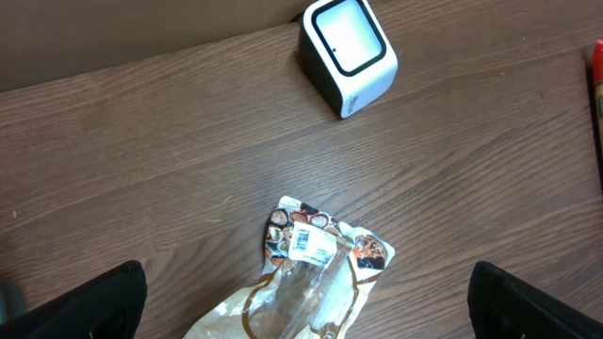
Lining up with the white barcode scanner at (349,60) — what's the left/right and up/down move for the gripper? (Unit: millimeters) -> Translate 53 millimeters right and 31 millimeters up.
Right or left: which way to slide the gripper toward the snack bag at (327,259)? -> Right!
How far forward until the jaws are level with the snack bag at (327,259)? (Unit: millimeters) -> Roughly 185 millimeters.
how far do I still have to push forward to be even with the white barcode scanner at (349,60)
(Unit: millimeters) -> That'd be 301 millimeters.
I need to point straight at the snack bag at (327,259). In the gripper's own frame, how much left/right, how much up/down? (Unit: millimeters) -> Shift 26 millimeters right and 160 millimeters down.
